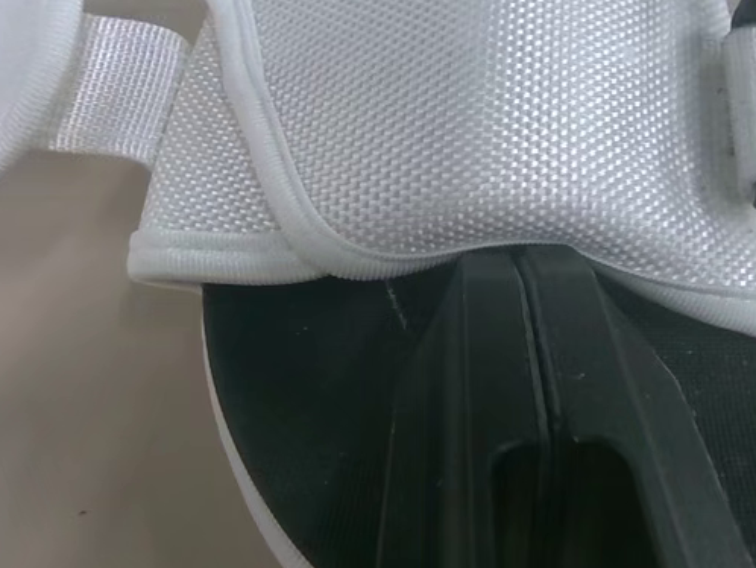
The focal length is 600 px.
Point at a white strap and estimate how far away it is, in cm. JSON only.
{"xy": [117, 100], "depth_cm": 10.7}
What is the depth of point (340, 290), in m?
0.09
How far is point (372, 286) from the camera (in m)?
0.09
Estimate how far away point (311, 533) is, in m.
0.08
